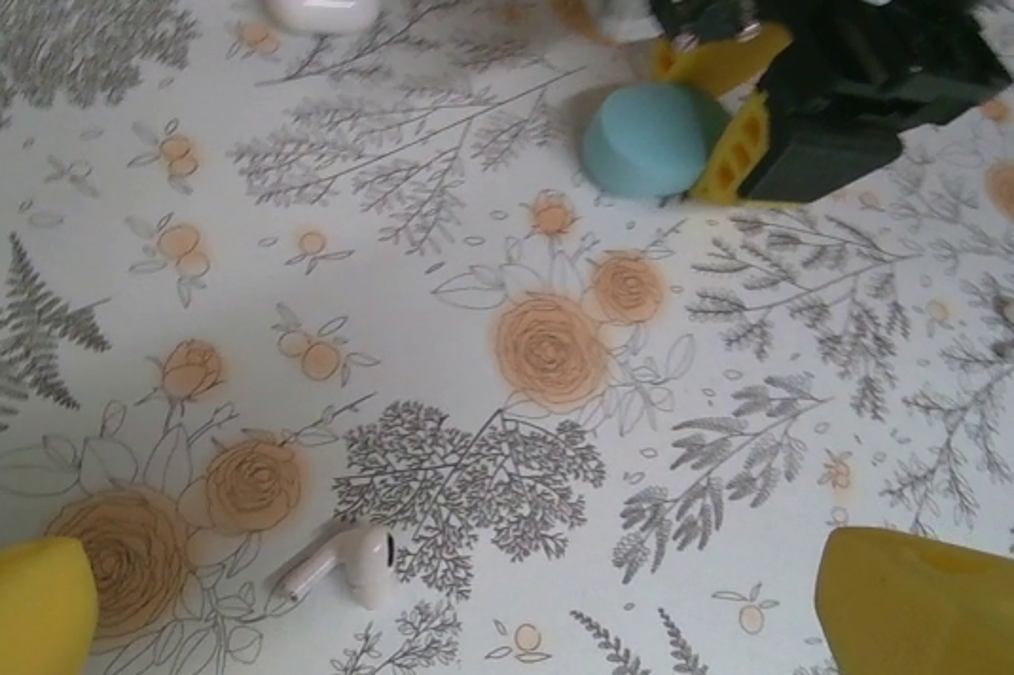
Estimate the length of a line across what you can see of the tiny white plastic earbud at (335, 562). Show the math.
Physical size ≈ 2.5 cm
Edges: (305, 559), (393, 570)
Apparent size = sqrt((393 - 305)^2 + (570 - 559)^2) = 89 px
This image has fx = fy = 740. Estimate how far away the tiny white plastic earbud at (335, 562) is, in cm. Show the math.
Distance = focal length * physical size / apparent size = 740 * 2.5 / 89 = 20.8 cm
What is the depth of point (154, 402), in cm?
21.7
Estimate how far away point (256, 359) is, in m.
0.229
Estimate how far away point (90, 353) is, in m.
0.219
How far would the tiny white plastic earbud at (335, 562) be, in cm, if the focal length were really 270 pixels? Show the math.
Distance = focal length * physical size / apparent size = 270 * 2.5 / 89 = 7.6 cm
